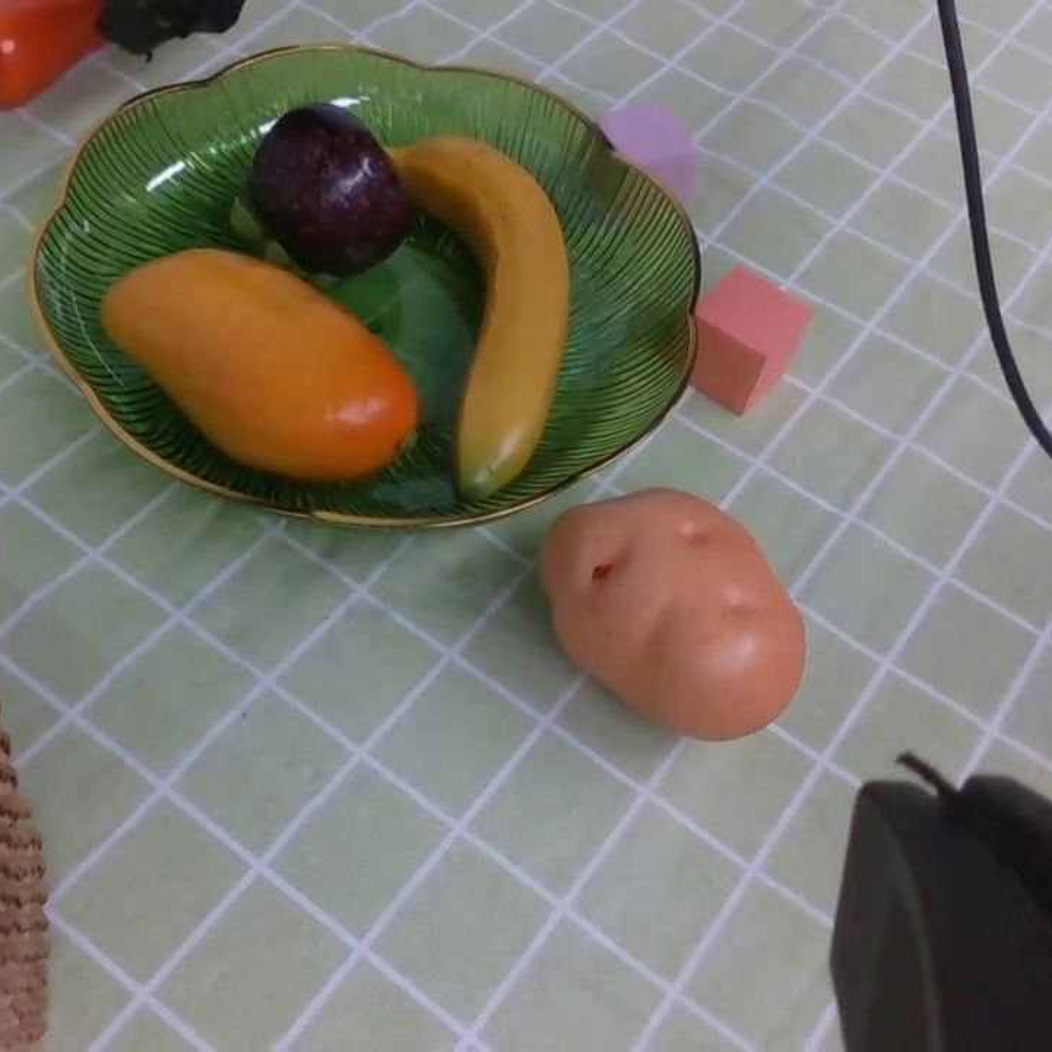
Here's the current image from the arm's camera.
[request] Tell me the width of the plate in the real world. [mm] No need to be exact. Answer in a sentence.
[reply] The estimated width of the plate is 247 mm.
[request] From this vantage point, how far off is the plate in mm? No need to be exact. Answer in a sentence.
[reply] The plate appears at a camera distance of 530 mm.
